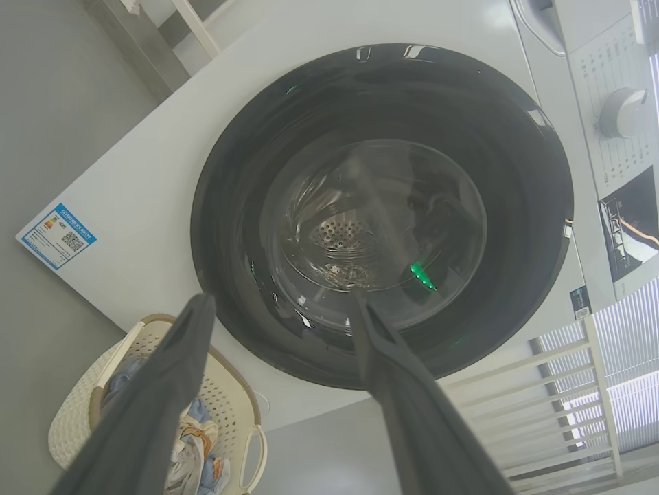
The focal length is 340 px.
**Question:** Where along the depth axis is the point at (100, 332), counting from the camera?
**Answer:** That's 20.5 in.

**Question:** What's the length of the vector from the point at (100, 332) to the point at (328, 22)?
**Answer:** 22.0 in

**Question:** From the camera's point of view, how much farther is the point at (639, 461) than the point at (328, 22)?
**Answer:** The point at (639, 461) sits 70.0 in further back.

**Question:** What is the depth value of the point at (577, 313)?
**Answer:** Around 21.7 in.

